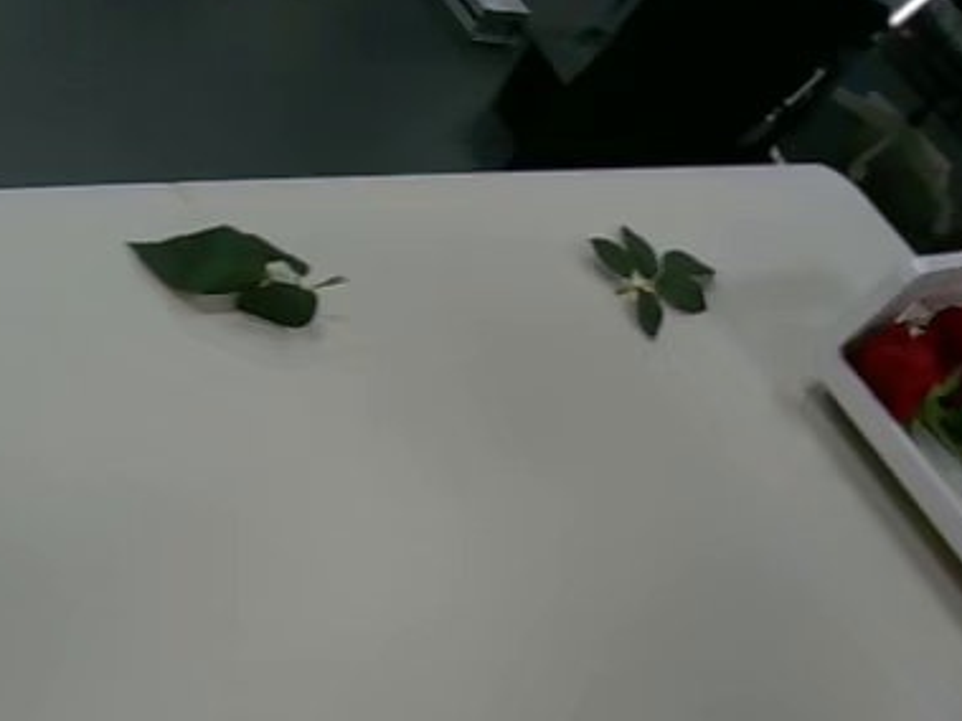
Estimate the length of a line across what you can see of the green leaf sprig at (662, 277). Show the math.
Actual size ≈ 7.9 cm
Edge pixels: (635, 234), (686, 314)
Size in pixels = √((686 − 635)² + (314 − 234)²) = 95 px
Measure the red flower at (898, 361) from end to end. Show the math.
Actual size ≈ 6.1 cm
Edge pixels: (873, 336), (928, 391)
Size in pixels = √((928 − 873)² + (391 − 336)²) = 78 px
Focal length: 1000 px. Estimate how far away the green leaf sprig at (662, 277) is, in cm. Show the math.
Depth = focal length × actual size / size in pixels = 1000 × 7.9 / 95 = 83.2 cm
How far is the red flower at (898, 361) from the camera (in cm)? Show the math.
Depth = focal length × actual size / size in pixels = 1000 × 6.1 / 78 = 78.2 cm
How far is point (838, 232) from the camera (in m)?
1.044
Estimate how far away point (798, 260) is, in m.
0.952
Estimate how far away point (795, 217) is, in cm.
100.9
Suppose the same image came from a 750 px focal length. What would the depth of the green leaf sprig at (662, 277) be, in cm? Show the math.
Depth = focal length × actual size / size in pixels = 750 × 7.9 / 95 = 62.4 cm
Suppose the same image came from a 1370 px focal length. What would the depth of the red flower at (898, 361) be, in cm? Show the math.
Depth = focal length × actual size / size in pixels = 1370 × 6.1 / 78 = 107.1 cm
